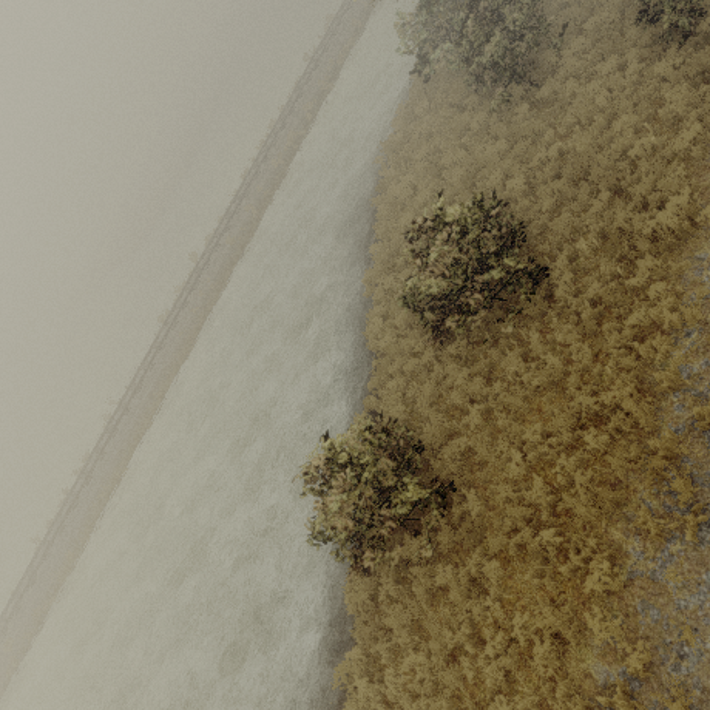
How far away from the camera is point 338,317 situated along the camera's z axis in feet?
59.4

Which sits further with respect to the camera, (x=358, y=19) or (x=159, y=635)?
(x=358, y=19)

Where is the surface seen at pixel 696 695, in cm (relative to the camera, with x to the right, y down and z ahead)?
(443, 442, 647)

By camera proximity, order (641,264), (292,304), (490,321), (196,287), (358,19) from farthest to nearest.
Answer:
(358,19) → (196,287) → (292,304) → (490,321) → (641,264)

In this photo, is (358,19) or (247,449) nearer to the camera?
(247,449)

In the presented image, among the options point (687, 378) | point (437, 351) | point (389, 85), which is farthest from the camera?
point (389, 85)

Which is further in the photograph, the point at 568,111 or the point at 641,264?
the point at 568,111

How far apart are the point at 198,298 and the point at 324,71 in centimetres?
1819

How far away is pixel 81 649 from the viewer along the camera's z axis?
68.5ft

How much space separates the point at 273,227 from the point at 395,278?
1413cm

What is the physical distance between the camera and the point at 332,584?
12.2 metres

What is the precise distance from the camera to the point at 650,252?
997 cm

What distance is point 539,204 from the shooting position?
1273 centimetres

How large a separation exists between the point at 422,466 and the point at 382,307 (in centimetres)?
612

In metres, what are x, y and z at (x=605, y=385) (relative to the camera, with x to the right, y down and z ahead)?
(4.71, 0.56, 9.36)

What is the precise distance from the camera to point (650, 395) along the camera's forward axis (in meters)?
8.79

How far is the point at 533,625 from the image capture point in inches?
328

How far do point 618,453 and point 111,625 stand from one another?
20413 millimetres

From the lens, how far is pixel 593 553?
8.21 m

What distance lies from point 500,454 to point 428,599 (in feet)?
10.8

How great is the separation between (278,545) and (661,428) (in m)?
10.7
